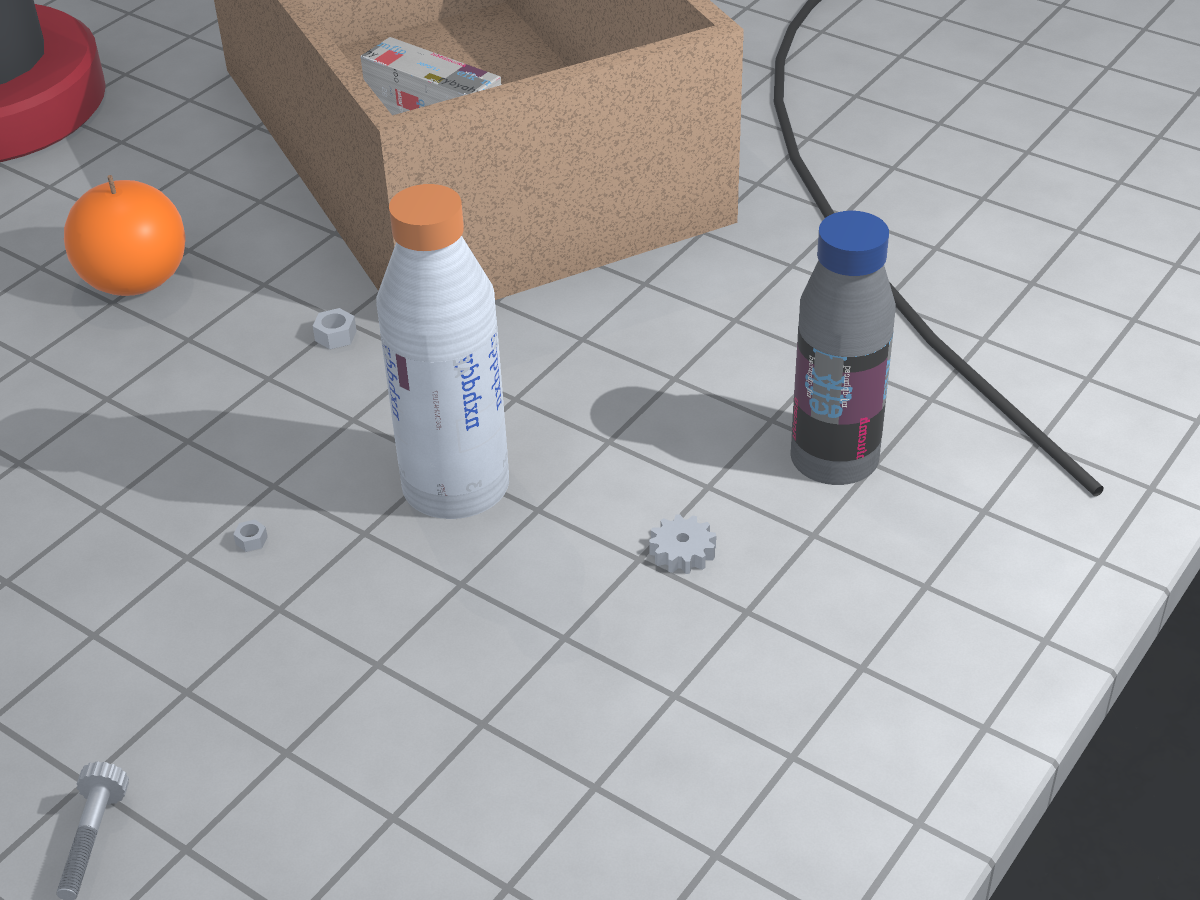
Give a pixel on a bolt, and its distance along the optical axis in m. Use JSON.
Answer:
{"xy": [98, 794], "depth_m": 0.699}

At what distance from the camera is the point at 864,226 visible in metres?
0.768

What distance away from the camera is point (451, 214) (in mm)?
734

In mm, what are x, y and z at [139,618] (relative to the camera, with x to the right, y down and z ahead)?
(-202, 74, 786)

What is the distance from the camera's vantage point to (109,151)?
1067 mm

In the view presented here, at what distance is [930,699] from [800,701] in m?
0.054

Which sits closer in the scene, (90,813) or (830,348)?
(90,813)

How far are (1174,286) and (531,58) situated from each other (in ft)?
1.395

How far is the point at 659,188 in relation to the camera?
95.5 centimetres

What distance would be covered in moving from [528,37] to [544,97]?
11.05 inches

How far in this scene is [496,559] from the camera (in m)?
0.807

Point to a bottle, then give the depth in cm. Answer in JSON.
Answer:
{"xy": [843, 352], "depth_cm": 78.4}

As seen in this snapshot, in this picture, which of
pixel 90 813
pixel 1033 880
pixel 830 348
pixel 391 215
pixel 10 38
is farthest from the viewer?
pixel 1033 880

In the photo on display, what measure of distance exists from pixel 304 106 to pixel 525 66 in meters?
0.194

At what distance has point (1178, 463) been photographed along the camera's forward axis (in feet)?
2.764

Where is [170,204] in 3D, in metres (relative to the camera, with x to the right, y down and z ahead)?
(-0.227, -0.130, 0.946)

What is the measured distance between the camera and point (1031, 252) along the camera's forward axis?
3.179 feet

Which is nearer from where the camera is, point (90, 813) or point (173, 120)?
point (90, 813)

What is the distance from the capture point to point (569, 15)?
3.584 ft
